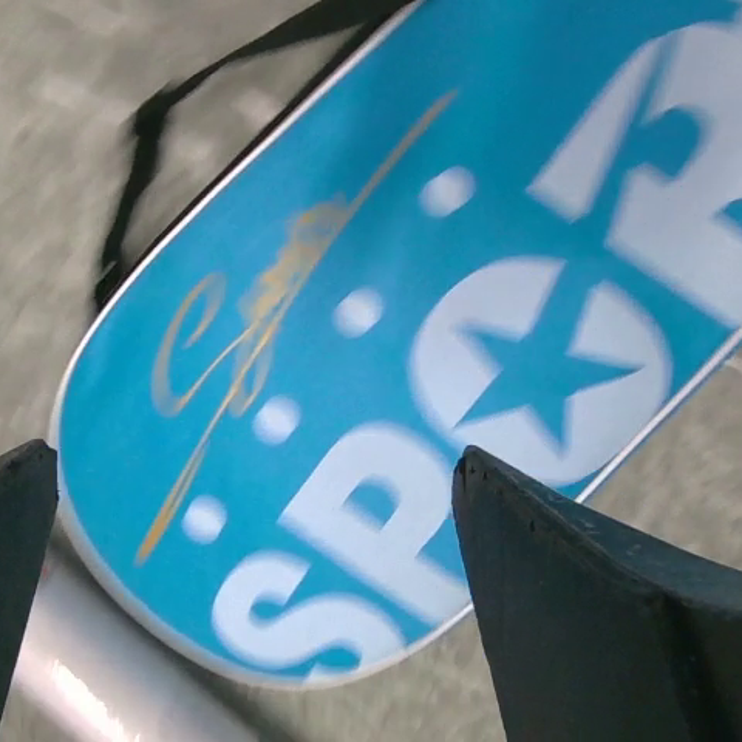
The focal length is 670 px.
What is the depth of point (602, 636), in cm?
7.9
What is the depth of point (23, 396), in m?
0.40
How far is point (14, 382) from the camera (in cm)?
39.8
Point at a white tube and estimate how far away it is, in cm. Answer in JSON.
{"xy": [99, 679], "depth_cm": 38.5}
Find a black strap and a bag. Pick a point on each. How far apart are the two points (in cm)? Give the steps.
Black strap: at (286, 34), depth ≈ 29.7 cm
Bag: at (560, 178), depth ≈ 25.7 cm
Difference across the image ≈ 13.0 cm
Depth difference = 29.7 - 25.7 = 4.0 cm
Straight-line distance = √(difference across the image² + depth difference²) = √(13.0² + 4.0²) = 13.6 cm
